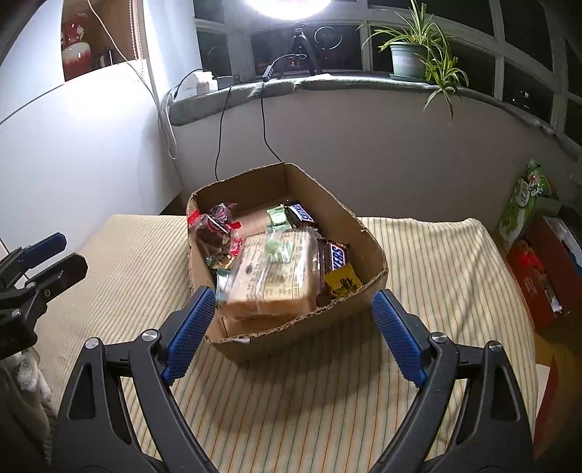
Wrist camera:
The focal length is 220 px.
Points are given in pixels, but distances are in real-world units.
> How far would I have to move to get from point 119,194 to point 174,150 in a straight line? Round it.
Approximately 25 cm
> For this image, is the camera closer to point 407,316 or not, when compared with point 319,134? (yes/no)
Yes
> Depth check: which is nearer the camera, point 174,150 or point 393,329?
Point 393,329
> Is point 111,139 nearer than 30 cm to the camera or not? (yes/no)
No
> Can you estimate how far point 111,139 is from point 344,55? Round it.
Approximately 118 cm
